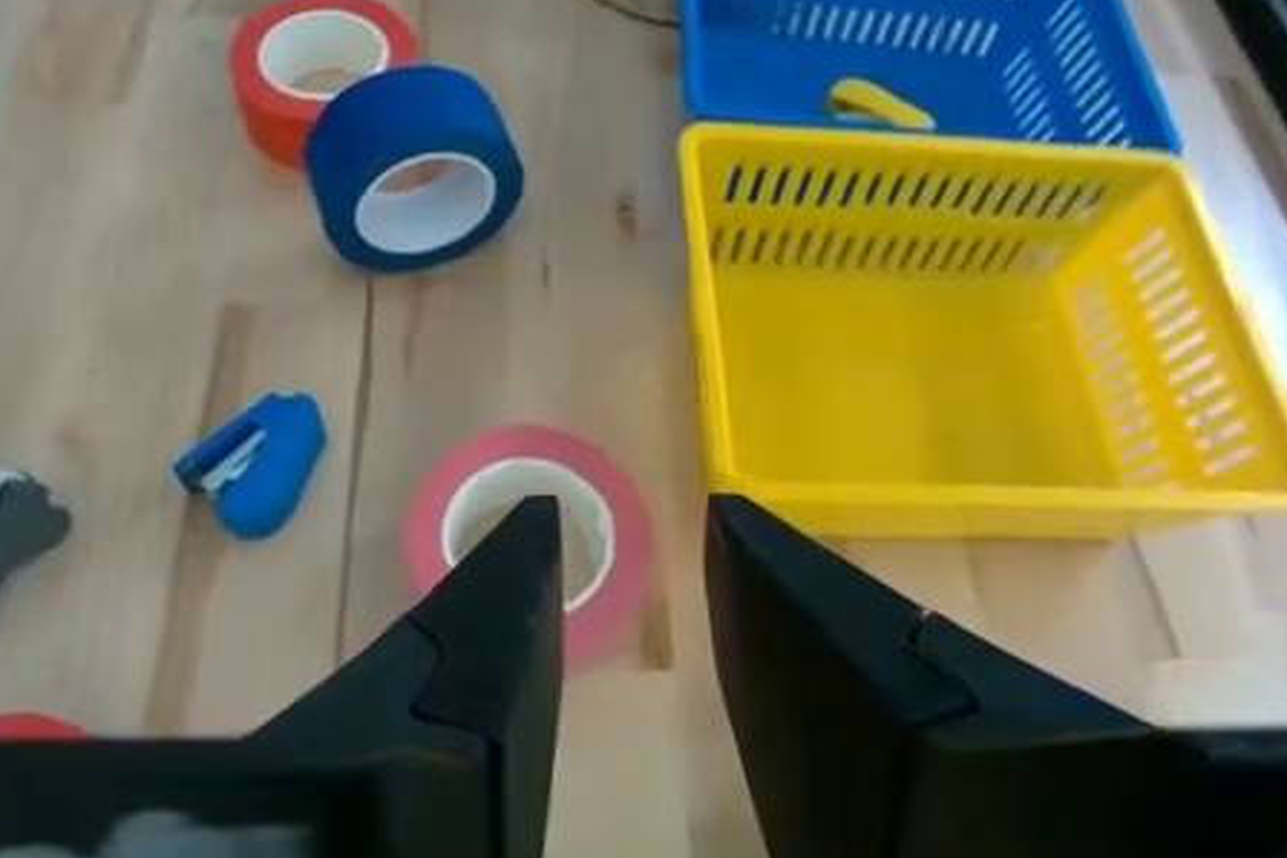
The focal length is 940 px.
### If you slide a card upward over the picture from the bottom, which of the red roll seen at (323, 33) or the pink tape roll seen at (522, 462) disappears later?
the red roll

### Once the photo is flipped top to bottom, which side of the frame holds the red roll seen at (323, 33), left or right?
left

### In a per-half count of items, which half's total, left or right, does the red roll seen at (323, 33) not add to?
right

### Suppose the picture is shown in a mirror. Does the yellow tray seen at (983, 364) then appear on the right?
no

